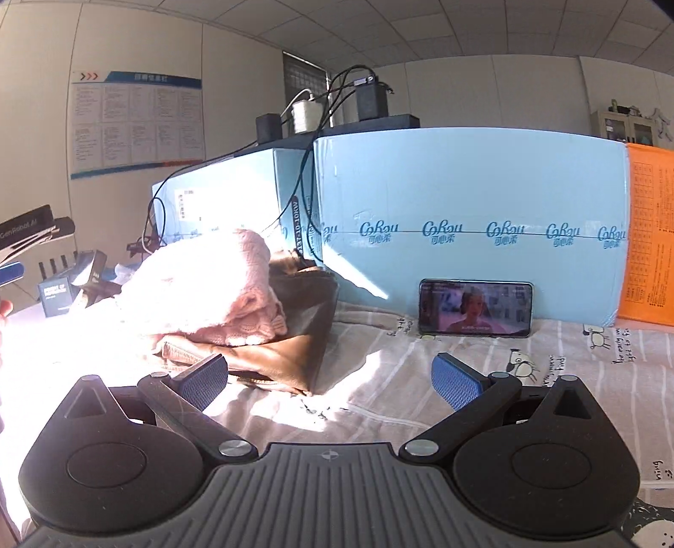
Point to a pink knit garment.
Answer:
(210, 289)

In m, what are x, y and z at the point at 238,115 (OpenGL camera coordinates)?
(-0.903, 1.480, -2.588)

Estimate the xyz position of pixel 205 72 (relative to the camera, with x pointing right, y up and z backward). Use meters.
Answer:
(-1.115, 1.748, -2.168)

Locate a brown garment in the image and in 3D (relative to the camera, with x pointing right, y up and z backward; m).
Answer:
(295, 332), at (-0.045, -0.063, -0.335)

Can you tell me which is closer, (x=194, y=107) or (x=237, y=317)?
(x=237, y=317)

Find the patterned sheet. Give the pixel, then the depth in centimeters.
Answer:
[474, 349], 32.6 centimeters

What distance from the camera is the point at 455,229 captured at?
1.282ft

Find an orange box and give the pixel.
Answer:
(653, 234)

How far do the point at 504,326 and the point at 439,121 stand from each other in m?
3.864

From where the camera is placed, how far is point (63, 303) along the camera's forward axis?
57.1cm

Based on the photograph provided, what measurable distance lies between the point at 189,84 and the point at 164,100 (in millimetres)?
305

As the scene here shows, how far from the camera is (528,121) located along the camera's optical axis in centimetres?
294.7

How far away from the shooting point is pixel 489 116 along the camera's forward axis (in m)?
3.182

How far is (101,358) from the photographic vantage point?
0.339 m

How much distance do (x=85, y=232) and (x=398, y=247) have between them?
2017 mm

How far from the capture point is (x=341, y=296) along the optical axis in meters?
0.473

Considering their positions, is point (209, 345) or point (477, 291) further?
point (477, 291)

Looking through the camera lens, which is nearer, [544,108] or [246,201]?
[246,201]

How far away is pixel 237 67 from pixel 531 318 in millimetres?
3156

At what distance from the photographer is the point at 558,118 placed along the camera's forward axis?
2735 millimetres

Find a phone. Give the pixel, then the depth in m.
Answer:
(476, 308), 0.388 m

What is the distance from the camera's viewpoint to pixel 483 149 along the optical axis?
351mm
